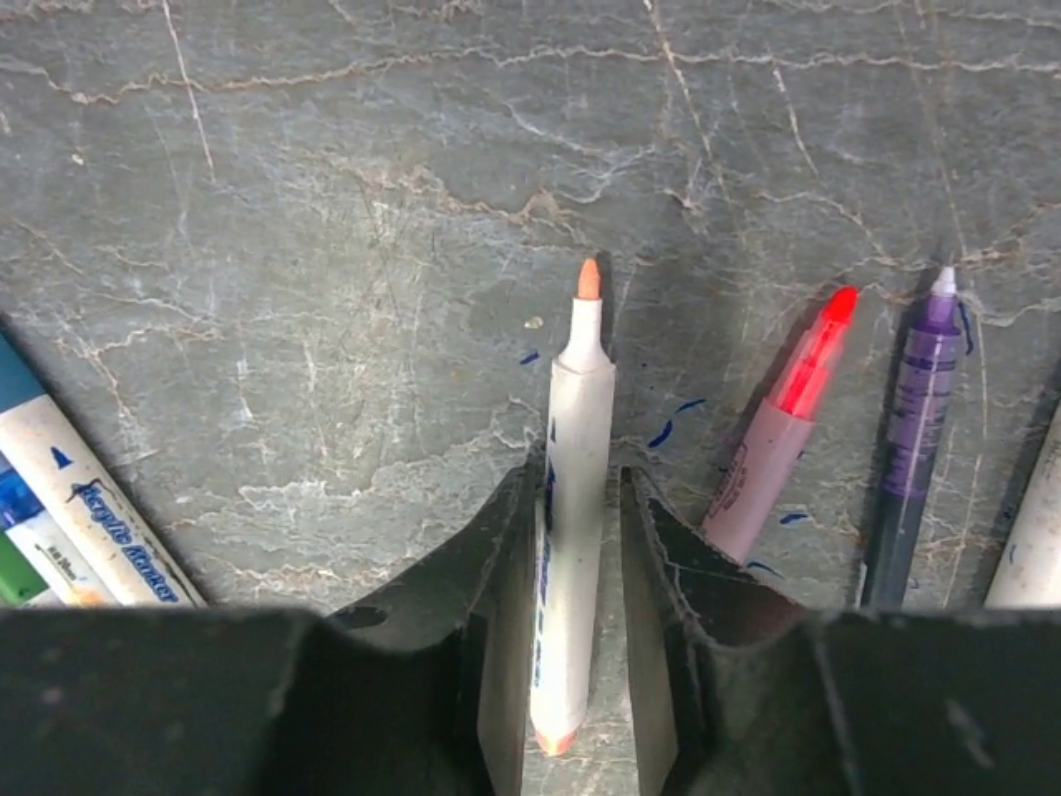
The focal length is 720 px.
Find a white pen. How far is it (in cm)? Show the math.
Pixel: (582, 368)
Edge pixels: (544, 505), (604, 510)
Span in the image = √((604 − 544)² + (510 − 505)²) = 60 px
Real span ≈ 1.2 cm
Depth = focal length × real span / span in the image = 720 × 1.2 / 60 = 14.4 cm
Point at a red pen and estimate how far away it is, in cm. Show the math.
Pixel: (783, 423)
Edge pixels: (760, 406), (809, 431)
Span in the image = √((809 − 760)² + (431 − 406)²) = 55 px
Real span ≈ 1.0 cm
Depth = focal length × real span / span in the image = 720 × 1.0 / 55 = 13.1 cm
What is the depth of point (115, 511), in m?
0.16
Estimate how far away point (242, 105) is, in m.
0.13
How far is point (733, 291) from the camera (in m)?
0.14
